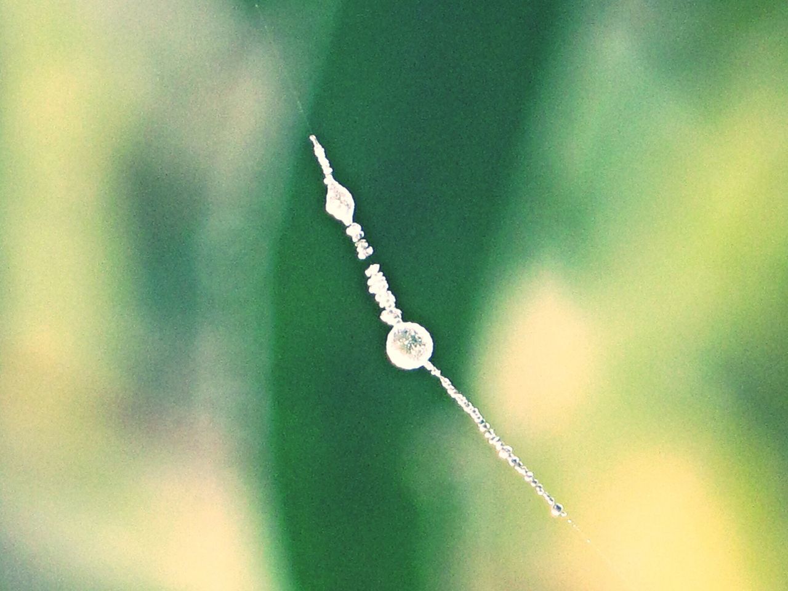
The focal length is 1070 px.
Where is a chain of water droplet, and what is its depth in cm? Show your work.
Location: (394, 318)
Endpoints: (312, 135), (551, 514)
Size in pixels = √((551 − 312)² + (514 − 135)²) = 448 px
True size ≈ 1.9 cm
Depth = focal length × true size ÷ size in pixels = 1070 × 1.9 ÷ 448 = 4.5 cm
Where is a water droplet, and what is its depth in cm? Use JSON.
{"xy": [409, 345], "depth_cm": 4.6}
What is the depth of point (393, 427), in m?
0.046
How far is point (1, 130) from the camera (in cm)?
4.6
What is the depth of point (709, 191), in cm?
4.7
